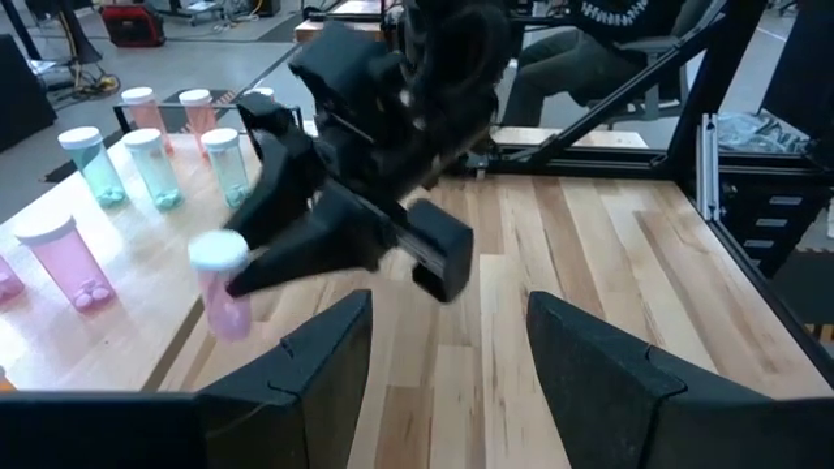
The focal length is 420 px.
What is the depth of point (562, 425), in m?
0.088
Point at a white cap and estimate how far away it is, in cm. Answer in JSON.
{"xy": [218, 249], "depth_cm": 20.7}
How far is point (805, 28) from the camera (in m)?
2.629
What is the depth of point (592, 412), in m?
0.076
